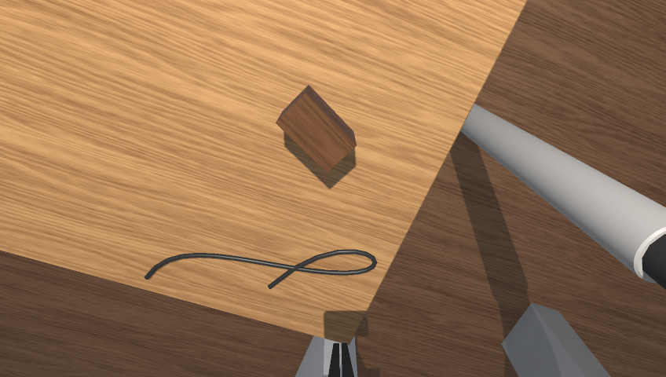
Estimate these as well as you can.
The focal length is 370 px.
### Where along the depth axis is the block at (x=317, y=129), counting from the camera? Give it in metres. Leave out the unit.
0.358

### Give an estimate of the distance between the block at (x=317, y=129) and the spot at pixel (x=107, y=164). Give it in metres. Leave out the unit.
0.259

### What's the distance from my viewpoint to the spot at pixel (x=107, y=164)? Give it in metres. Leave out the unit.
0.429

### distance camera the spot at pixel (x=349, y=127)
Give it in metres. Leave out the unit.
0.411

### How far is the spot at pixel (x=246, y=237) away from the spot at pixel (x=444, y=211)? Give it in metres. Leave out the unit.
1.186

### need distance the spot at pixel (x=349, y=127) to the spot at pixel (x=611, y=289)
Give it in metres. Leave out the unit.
1.851

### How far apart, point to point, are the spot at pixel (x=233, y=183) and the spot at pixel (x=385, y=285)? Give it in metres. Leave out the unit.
1.347

